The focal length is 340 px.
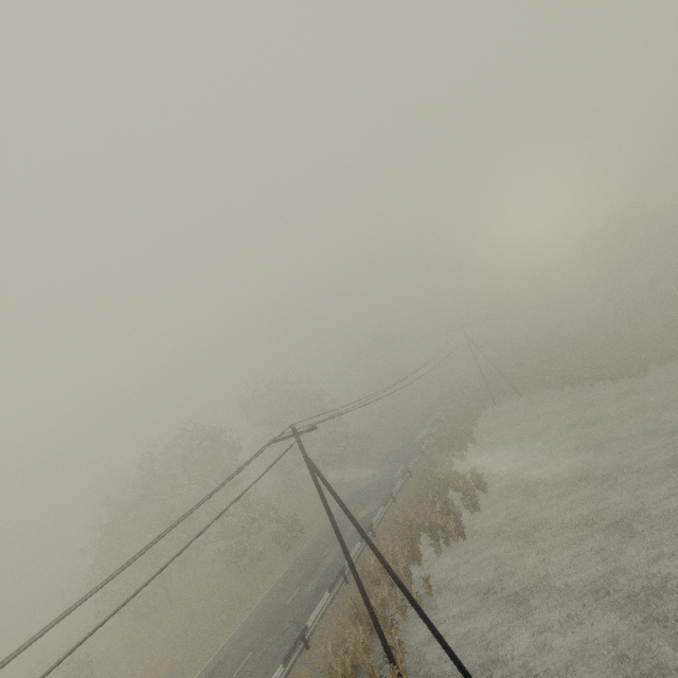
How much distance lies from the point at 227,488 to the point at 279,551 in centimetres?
854

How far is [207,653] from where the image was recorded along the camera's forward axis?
23.1 meters

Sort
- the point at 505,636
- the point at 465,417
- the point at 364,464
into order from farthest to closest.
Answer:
the point at 364,464 → the point at 465,417 → the point at 505,636

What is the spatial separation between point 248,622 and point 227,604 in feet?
13.9

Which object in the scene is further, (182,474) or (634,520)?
(182,474)

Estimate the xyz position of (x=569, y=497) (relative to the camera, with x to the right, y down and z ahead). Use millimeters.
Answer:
(15527, 10672, 22844)

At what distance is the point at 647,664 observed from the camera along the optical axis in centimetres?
1212

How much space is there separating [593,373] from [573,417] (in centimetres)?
862

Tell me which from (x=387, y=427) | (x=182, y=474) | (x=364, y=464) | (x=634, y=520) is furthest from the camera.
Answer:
(x=387, y=427)

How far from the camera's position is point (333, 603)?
22328mm

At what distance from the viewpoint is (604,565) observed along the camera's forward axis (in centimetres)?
1673

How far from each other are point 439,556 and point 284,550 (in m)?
17.5

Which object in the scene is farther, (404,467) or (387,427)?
(387,427)

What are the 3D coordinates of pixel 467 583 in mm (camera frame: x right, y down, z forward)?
(7392, 14024, 19469)

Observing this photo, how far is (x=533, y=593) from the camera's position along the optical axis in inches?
667

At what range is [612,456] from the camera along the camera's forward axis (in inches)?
985
